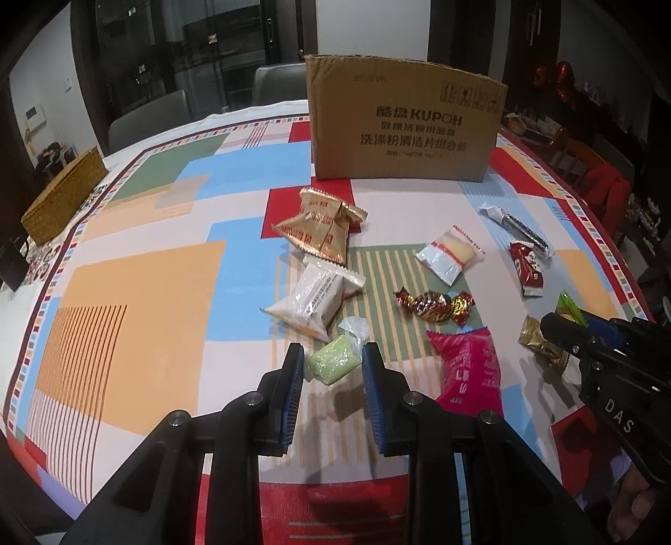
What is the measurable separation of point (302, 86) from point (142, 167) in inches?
25.30

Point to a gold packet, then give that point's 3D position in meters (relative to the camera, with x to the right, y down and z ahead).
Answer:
[541, 348], at (0.170, 0.052, 0.155)

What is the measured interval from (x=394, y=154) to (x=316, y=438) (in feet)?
0.938

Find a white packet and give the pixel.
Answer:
[313, 300]

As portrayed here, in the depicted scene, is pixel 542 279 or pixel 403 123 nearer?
pixel 542 279

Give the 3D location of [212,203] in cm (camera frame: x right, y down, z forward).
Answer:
(-14.7, -9.9, 28.0)

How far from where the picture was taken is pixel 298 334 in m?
0.180

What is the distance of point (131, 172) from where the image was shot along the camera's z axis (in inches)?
15.83

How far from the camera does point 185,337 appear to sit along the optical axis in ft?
0.584

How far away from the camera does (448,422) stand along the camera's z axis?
61 mm

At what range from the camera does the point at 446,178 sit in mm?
293

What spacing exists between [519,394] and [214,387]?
221 mm

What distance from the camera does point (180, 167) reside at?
14.28 inches

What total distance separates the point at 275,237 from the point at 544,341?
0.261 metres

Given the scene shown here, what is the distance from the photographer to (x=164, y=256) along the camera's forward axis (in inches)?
9.14

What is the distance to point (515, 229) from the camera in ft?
0.762

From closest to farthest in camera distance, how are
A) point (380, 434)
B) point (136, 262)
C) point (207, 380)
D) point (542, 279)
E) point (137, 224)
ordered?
point (380, 434) < point (207, 380) < point (542, 279) < point (136, 262) < point (137, 224)

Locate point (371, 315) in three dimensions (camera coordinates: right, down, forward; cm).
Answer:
(2.9, 2.2, 18.8)

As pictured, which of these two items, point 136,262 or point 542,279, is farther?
point 136,262
